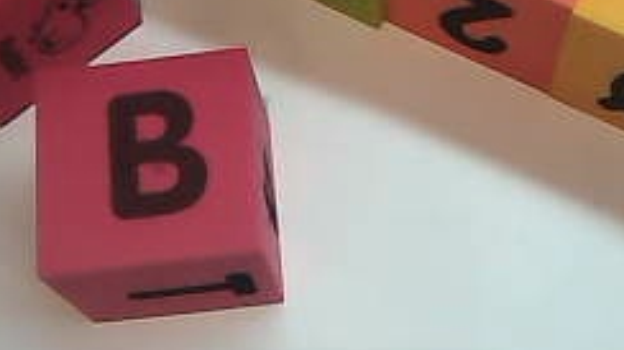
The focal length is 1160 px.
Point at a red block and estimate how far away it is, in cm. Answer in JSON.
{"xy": [157, 213], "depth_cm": 26.1}
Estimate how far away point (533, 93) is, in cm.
31.8
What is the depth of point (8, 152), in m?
0.323
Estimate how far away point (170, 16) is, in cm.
33.4
